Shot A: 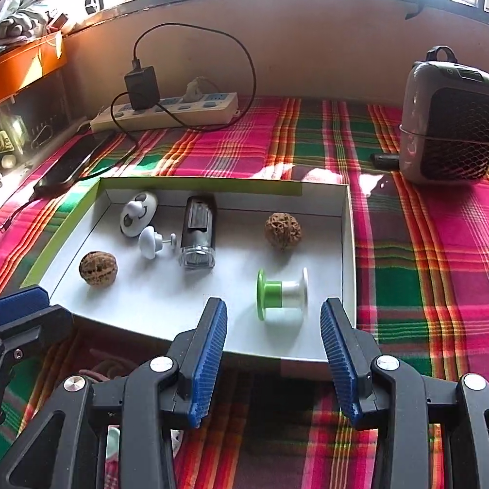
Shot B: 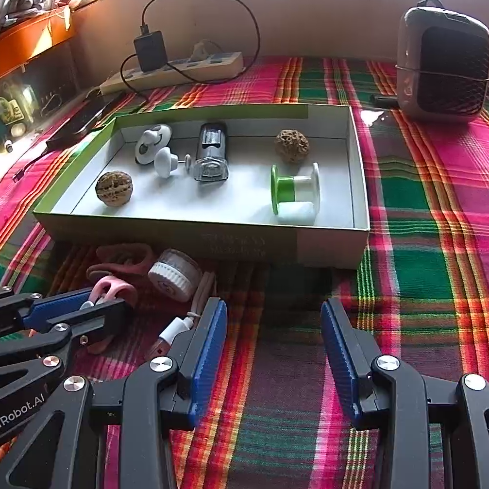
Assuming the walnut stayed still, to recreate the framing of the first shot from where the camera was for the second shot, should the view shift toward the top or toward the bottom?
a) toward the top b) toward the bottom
a
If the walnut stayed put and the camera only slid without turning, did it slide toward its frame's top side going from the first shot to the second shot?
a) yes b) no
b
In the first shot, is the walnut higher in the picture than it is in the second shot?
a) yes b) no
b
